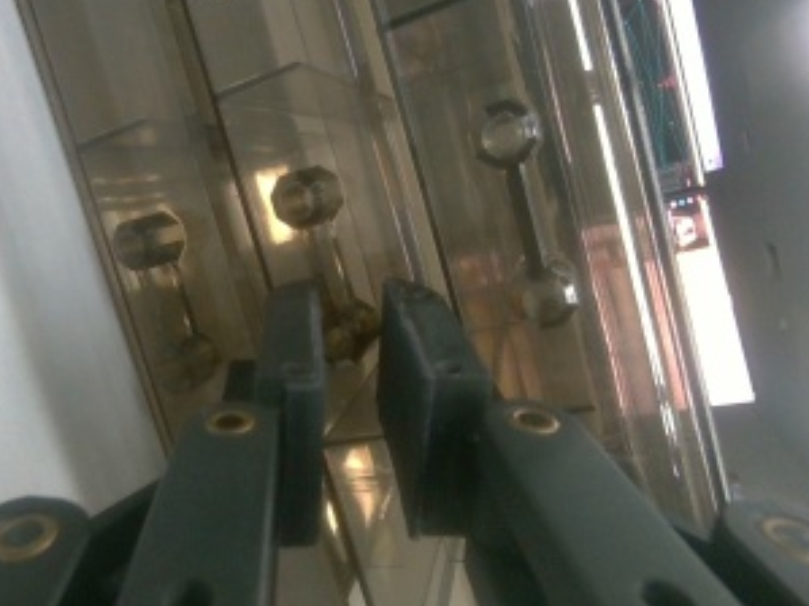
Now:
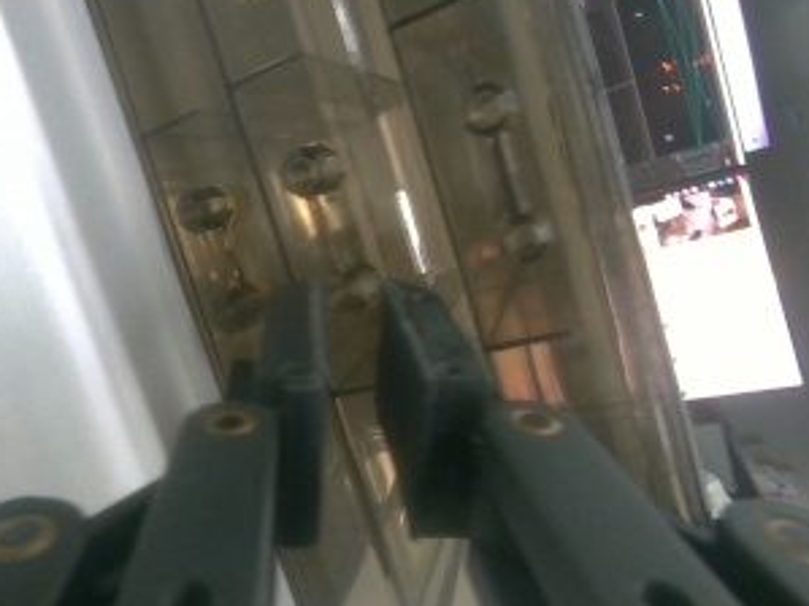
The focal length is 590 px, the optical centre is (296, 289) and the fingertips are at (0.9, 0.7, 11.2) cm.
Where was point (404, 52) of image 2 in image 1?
[396, 61]
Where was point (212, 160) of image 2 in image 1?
[161, 180]
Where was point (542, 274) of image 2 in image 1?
[565, 341]
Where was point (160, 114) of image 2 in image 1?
[99, 124]
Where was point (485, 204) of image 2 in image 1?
[495, 250]
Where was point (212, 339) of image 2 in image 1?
[157, 393]
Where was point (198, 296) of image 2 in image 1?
[142, 344]
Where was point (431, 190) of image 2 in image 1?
[426, 227]
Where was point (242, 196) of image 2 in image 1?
[196, 224]
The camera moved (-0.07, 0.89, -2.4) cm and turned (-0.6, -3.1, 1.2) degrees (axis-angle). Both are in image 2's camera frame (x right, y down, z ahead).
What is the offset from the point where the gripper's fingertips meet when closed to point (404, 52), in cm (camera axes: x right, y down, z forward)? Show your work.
Same point in image 1: (396, 61)
Lens distortion: small
Corrected for the turn = (396, 61) rotated by (0.6, 3.1, -1.2) degrees = (425, 49)
Parallax in x = 425 - 404 = 21 px
Pixels from centre = 425 - 296 = 129 px
Depth = (focal length * move right - pixels from centre * move ahead) / parallax = (590 * (-0.07) - 129 * (-2.4)) / 21 = (-41.3 - (-309.6)) / 21 = 268.3 / 21 = 12.8 cm
Right of the camera = (x - centre x) * depth / focal length = (404 - 296) * 12.8 / 590 = 2.3 cm
Down from the camera = (y - centre y) * depth / focal length = (52 - 289) * 12.8 / 590 = -5.1 cm
Offset = (right, down, depth) - fingertips = (2.3, -5.1, 12.8) - (0.9, 0.7, 11.2) = (1.4, -5.8, 1.6) cm
Between the fingers? no
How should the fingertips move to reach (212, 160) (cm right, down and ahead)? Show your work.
Same point in image 1: (161, 180)
Lens distortion: small
Corrected for the turn = (161, 180) rotated by (0.6, 3.1, -1.2) degrees = (192, 177)
Parallax in x = 192 - 212 = -20 px
Pixels from centre = 192 - 296 = -104 px
Depth = (focal length * move right - pixels from centre * move ahead) / parallax = (590 * (-0.07) - (-104) * (-2.4)) / (-20) = (-41.3 - 249.6) / (-20) = -290.9 / (-20) = 14.5 cm
Right of the camera = (x - centre x) * depth / focal length = (212 - 296) * 14.5 / 590 = -2.1 cm
Down from the camera = (y - centre y) * depth / focal length = (160 - 289) * 14.5 / 590 = -3.2 cm
Offset = (right, down, depth) - fingertips = (-2.1, -3.2, 14.5) - (0.9, 0.7, 11.2) = (-3.0, -3.9, 3.3) cm
Between the fingers? no
